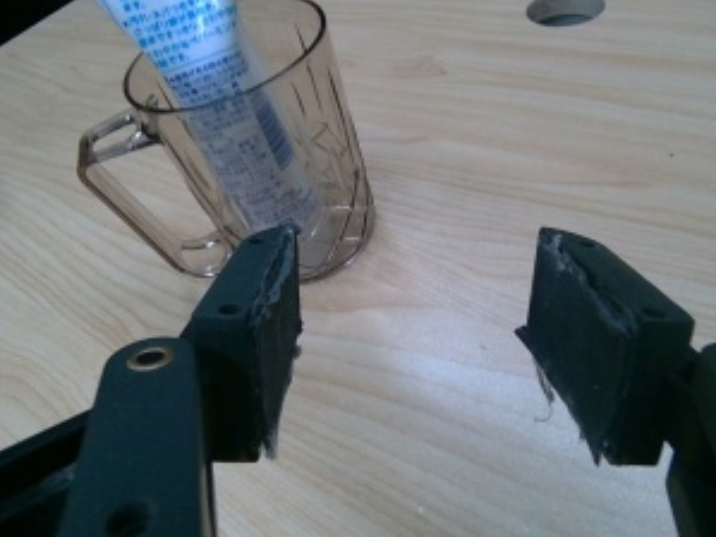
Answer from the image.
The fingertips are 3.6 inches off the tabletop.
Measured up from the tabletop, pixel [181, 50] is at 4.5 inches.
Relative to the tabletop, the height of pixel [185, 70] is 4.3 inches.
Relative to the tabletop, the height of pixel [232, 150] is 3.2 inches.
